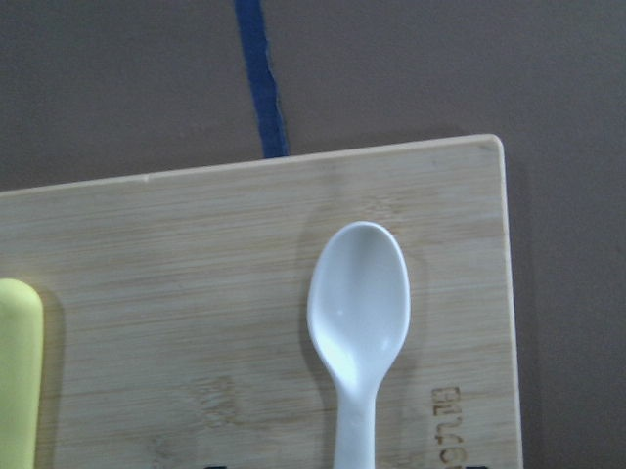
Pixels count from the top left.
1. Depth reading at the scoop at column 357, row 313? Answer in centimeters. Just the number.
14.7
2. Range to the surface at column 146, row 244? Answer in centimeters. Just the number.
15.4
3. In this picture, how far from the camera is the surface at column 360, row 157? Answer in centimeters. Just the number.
15.1
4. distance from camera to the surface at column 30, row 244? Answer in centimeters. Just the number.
15.4
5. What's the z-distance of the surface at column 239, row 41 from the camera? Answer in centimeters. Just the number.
16.0
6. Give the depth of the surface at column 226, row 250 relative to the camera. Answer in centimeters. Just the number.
15.4
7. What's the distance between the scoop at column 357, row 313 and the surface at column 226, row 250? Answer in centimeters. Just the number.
4.9
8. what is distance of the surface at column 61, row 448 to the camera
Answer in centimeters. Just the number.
16.1
